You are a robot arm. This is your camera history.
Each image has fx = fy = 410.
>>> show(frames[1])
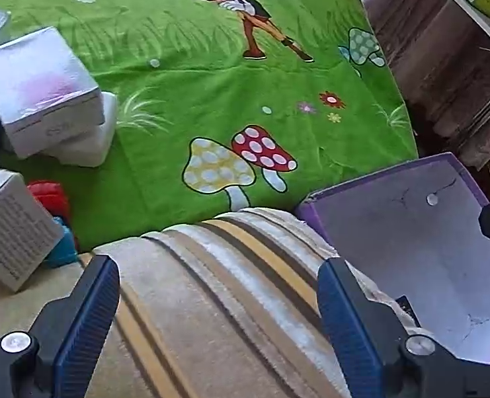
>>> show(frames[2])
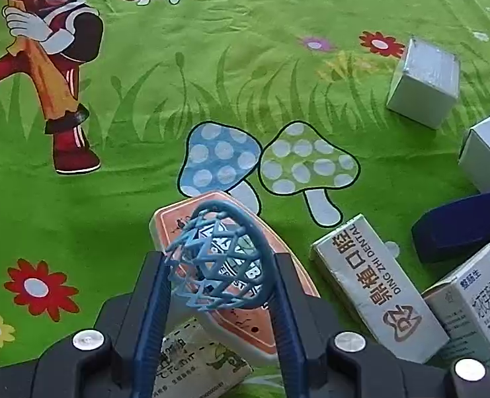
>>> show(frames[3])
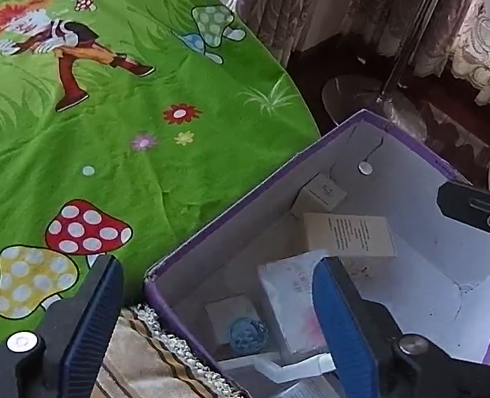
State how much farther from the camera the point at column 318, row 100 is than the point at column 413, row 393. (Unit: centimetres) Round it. 135 cm
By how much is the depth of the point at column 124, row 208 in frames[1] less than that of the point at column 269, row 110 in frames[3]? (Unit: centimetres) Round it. 12 cm
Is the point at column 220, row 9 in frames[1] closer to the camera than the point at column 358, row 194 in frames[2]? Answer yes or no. no
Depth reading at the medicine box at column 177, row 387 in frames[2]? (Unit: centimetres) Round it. 14 cm
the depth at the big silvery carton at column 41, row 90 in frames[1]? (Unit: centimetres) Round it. 22 cm
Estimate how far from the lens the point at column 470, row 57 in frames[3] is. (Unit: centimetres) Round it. 145 cm
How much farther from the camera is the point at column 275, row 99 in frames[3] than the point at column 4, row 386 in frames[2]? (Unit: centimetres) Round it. 35 cm
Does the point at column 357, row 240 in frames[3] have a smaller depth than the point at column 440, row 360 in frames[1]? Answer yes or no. no
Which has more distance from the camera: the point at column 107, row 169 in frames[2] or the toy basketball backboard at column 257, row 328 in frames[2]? the point at column 107, row 169 in frames[2]
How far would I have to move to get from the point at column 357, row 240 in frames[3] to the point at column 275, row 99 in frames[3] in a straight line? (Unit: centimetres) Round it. 17 cm
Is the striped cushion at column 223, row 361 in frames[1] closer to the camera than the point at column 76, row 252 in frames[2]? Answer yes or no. yes
